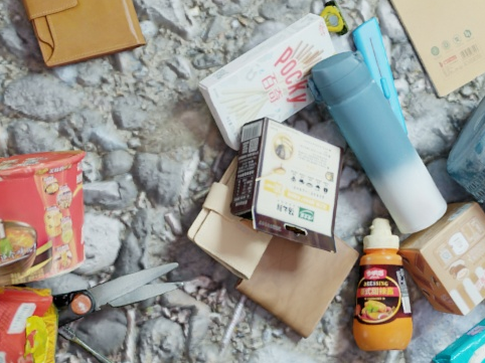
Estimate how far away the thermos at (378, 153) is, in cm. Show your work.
Edge pixels: (327, 58), (431, 226)
True span across the line of sight: about 22.2 cm
Span in pixels = sqrt((431 - 327)^2 + (226 - 58)^2) = 198 px
Focal length: about 920 px
Distance from the camera = focal length * true span / span in pixels = 920 * 22.2 / 198 = 103.2 cm
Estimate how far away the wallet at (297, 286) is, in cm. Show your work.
Edge pixels: (339, 238), (281, 321)
True span across the line of sight: about 11.3 cm
Span in pixels = sqrt((339 - 281)^2 + (321 - 238)^2) = 101 px
Distance from the camera = focal length * true span / span in pixels = 920 * 11.3 / 101 = 102.9 cm
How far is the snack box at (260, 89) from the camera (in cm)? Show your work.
Edge pixels: (213, 117), (333, 44)
True span across the line of sight: about 15.5 cm
Span in pixels = sqrt((333 - 213)^2 + (117 - 44)^2) = 140 px
Distance from the camera = focal length * true span / span in pixels = 920 * 15.5 / 140 = 101.9 cm
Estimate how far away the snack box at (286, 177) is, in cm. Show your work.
Edge pixels: (283, 123), (283, 238)
True span across the line of sight: about 12.3 cm
Span in pixels = 238 - 123 = 115 px
Distance from the camera = focal length * true span / span in pixels = 920 * 12.3 / 115 = 98.4 cm
